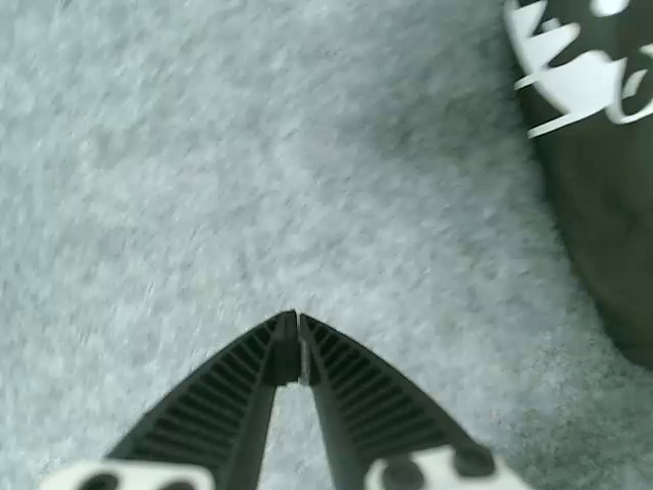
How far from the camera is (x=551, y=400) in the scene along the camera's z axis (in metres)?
0.21

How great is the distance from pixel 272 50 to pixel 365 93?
4.4 centimetres

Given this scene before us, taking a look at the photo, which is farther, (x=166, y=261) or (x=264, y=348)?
(x=166, y=261)

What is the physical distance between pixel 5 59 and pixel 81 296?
116 mm

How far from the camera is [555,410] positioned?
21.3 cm

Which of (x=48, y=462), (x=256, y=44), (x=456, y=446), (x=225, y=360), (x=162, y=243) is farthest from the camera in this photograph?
(x=48, y=462)

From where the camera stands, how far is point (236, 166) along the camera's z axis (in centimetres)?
20.9

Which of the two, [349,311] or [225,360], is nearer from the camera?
[225,360]

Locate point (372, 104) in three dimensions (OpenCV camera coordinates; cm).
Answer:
(2.1, -6.1, 19.8)

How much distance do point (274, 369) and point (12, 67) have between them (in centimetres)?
20.0

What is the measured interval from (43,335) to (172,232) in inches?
3.55

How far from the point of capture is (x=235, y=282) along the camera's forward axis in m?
0.22

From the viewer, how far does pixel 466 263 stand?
0.677 ft

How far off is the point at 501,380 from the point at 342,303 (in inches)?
3.20

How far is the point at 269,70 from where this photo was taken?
200 millimetres

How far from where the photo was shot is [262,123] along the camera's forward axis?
204mm

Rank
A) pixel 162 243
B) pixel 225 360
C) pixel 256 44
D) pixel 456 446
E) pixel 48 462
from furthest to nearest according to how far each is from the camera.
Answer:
pixel 48 462 > pixel 162 243 > pixel 256 44 > pixel 225 360 > pixel 456 446

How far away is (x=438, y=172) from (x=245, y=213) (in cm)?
8.9

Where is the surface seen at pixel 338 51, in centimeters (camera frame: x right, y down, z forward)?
(0.6, -8.3, 19.6)

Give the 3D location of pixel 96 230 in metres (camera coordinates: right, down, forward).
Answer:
(-0.110, -0.008, 0.222)

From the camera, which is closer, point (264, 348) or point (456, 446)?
point (456, 446)

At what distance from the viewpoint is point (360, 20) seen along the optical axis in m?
0.19

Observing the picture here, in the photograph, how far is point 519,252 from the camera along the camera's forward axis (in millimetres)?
203
